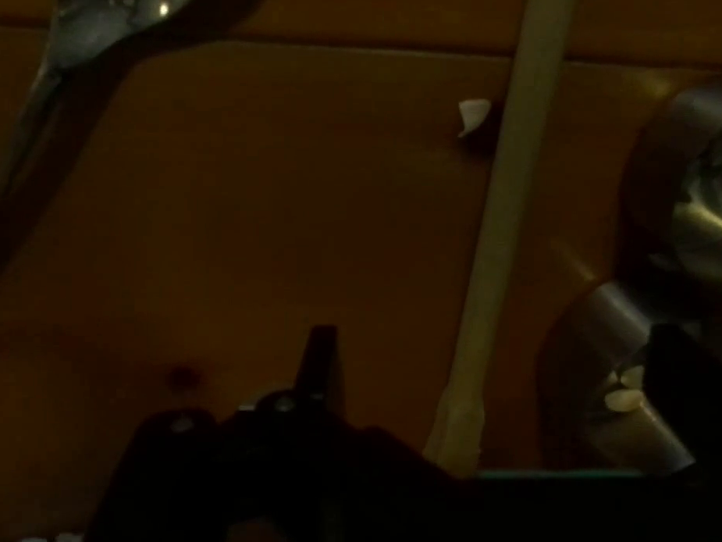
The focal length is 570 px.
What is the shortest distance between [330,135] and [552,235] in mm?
82

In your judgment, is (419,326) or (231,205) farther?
(419,326)

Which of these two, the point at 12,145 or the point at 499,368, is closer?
the point at 12,145

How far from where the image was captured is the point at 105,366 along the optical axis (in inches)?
7.06

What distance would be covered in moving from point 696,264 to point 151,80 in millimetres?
168

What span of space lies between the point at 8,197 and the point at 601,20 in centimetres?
16.6

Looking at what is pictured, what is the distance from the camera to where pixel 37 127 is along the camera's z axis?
144mm

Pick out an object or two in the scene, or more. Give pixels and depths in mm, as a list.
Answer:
- worktop (353, 220): 172 mm
- pale stick (509, 220): 179 mm
- metal cup (594, 354): 189 mm

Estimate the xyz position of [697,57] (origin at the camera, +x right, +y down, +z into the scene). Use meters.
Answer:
(0.101, -0.064, 0.168)

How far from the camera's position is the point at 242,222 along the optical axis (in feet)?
0.543

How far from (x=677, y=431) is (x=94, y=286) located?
0.530 ft

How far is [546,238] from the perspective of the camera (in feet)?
0.617

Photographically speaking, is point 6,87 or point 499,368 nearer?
point 6,87

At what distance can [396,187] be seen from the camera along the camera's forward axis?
0.169 m

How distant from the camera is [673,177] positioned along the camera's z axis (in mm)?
162

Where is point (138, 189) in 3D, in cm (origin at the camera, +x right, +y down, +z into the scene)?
(-5.9, -2.2, 15.6)

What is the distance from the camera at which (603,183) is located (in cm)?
18.2

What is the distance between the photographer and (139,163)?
0.153 meters
